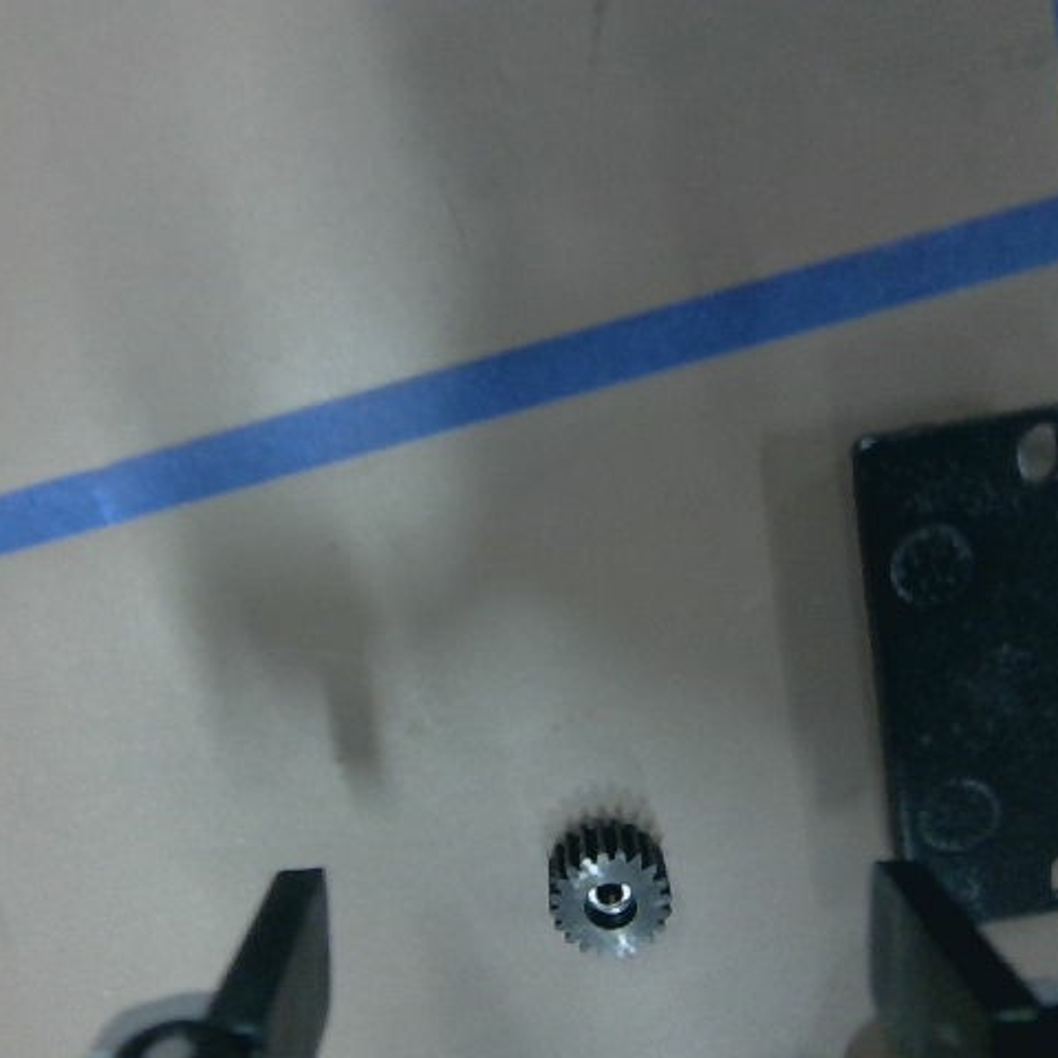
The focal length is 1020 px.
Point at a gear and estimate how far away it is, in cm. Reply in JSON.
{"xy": [609, 887], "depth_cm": 18.1}
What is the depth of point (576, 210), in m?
0.161
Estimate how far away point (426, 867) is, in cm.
19.0
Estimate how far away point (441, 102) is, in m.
0.157
